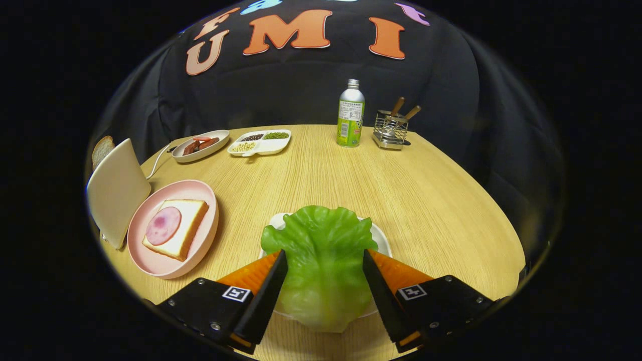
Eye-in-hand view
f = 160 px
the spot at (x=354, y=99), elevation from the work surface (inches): 6.2
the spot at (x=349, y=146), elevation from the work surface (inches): 0.0
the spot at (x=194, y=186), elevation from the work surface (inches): 1.5
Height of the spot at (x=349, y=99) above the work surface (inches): 6.2
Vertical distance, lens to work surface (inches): 7.0
